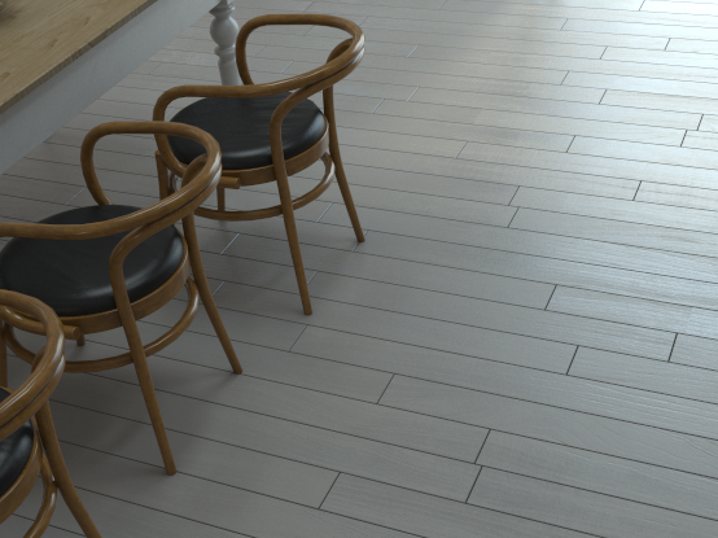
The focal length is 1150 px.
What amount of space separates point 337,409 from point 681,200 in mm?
1416

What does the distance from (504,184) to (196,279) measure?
134cm

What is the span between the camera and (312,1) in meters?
5.38

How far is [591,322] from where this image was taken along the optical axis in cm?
318

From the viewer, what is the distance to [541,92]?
4.40 meters

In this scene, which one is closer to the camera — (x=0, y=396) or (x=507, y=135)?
(x=0, y=396)

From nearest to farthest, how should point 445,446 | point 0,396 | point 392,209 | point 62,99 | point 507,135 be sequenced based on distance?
point 0,396
point 445,446
point 62,99
point 392,209
point 507,135

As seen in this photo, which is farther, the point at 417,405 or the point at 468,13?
the point at 468,13

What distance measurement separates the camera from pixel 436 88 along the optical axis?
177 inches

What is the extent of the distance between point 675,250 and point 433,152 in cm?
97

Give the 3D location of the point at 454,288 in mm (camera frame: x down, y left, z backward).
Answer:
(57, -272, -3349)

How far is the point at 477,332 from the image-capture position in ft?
10.4

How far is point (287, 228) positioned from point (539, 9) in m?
2.38

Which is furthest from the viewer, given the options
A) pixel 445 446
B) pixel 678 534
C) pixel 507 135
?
pixel 507 135

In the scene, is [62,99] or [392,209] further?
[392,209]

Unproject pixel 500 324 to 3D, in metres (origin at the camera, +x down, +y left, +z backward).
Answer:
(0.15, -0.39, -3.19)

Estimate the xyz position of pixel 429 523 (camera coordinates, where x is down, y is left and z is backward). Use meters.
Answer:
(0.57, -0.16, -2.58)

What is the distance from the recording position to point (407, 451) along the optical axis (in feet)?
9.12

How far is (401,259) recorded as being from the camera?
11.5 ft

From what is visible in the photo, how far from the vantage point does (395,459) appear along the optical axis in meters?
2.76

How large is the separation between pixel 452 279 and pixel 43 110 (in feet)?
4.14

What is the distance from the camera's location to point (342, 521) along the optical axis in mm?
2593

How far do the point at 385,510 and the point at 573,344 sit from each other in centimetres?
78
